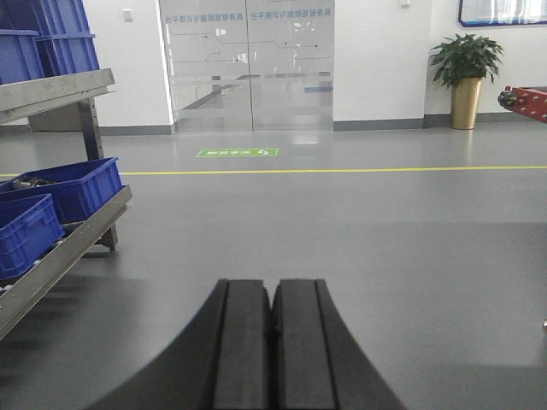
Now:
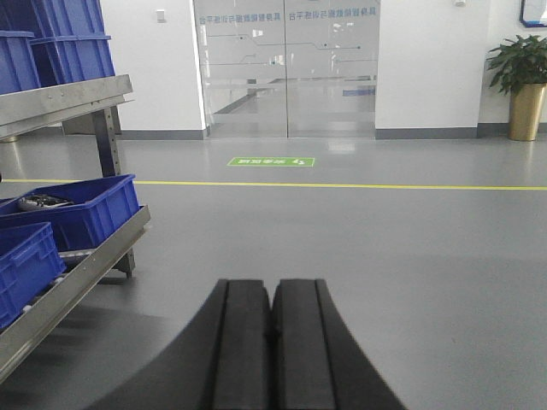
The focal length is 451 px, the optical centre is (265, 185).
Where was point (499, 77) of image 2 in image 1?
[441, 72]
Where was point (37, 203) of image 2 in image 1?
[30, 184]
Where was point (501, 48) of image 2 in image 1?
[442, 46]
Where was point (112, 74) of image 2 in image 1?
[97, 68]
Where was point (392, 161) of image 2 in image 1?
[348, 149]
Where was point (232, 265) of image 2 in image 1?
[206, 239]
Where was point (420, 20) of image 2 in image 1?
[371, 21]
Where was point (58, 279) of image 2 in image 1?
[59, 241]
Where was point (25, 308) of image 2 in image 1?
[35, 262]
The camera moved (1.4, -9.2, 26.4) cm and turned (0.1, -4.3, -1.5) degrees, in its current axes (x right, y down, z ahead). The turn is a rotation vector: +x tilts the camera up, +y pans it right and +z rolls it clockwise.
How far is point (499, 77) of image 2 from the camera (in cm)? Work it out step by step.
Same point in image 1: (441, 72)
Lens distortion: too large to triangulate
Depth ≈ 417.2 cm
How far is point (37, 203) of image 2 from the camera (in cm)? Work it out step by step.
Same point in image 1: (30, 184)
Lens distortion: small
With the camera's turn undone = (30, 184) rotated by (-0.1, 4.3, 1.5) degrees = (72, 179)
Disparity in x = 72 - 37 = 35 px
Pixels from centre = 72 - 265 = -193 px
Depth = (focal length × move right - pixels from centre × move ahead) / disparity = (451 × 1.4 - (-193) × 26.4) / 35 = (631.4 - (-5095.2)) / 35 = 5726.6 / 35 = 163.6 cm
